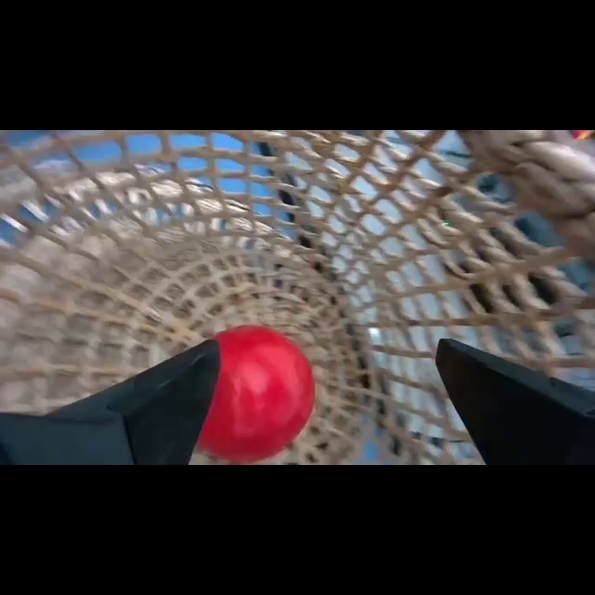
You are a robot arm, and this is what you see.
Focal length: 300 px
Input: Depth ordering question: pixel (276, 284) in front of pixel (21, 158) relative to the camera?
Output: no
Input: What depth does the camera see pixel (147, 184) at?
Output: 21.7 cm
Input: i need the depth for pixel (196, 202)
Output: 25.1 cm
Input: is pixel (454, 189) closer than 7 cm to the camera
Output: no
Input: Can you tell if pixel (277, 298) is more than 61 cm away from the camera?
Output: no
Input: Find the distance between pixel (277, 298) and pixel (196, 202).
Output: 11.0 cm
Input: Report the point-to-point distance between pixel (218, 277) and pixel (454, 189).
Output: 19.3 cm
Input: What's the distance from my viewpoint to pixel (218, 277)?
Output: 26.8 cm
